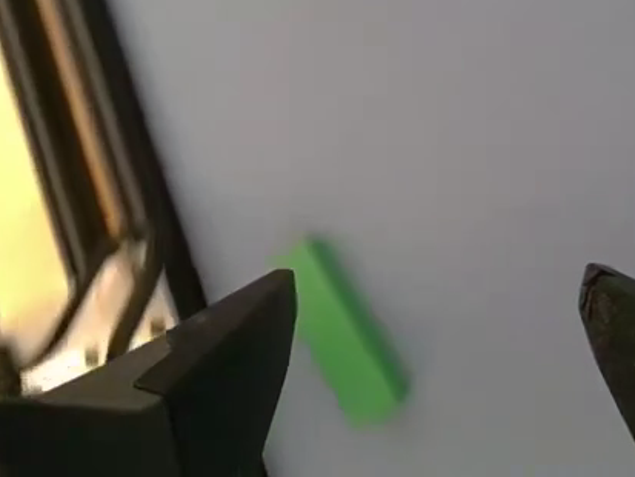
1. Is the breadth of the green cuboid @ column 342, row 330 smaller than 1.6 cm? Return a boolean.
false
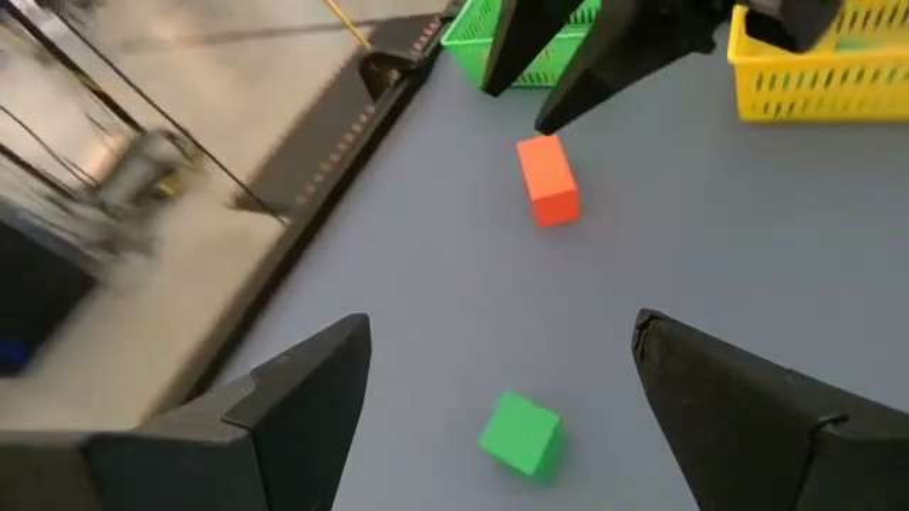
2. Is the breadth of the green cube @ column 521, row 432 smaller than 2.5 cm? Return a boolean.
false
